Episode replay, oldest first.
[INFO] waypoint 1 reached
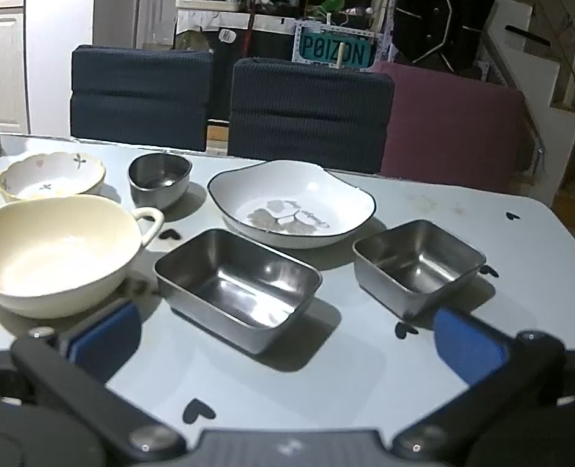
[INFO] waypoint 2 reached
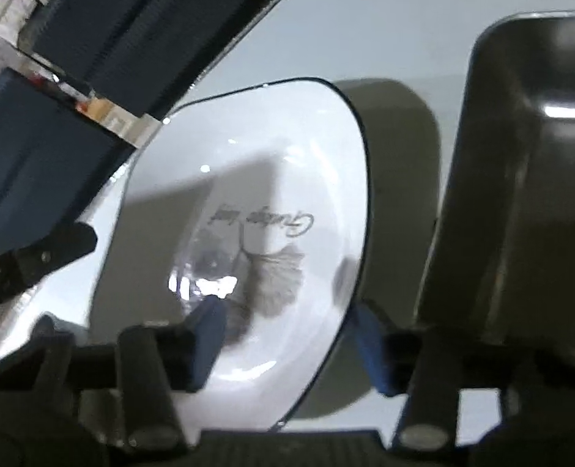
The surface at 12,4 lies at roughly 139cm from the camera.
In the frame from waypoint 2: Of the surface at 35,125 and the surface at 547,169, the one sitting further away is the surface at 35,125.
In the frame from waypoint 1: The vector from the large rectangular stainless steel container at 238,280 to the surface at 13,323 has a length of 23cm.
